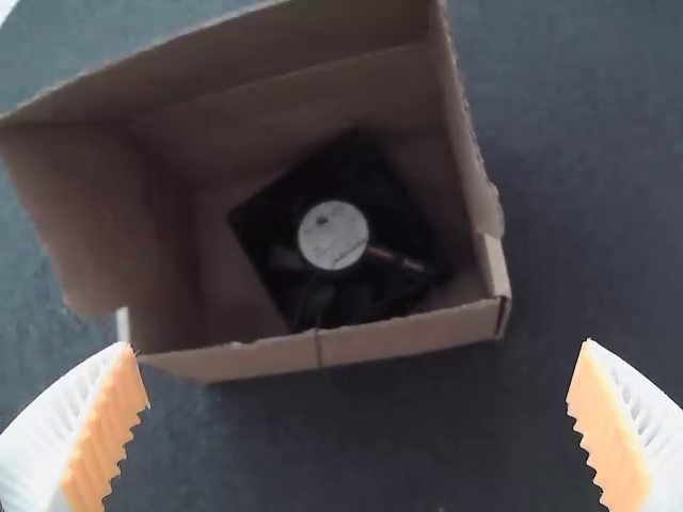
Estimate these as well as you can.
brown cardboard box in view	Y.
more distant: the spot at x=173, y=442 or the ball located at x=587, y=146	Not in frame.
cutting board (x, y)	Not visible.
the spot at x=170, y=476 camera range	322 mm.
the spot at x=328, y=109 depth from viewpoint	301 mm.
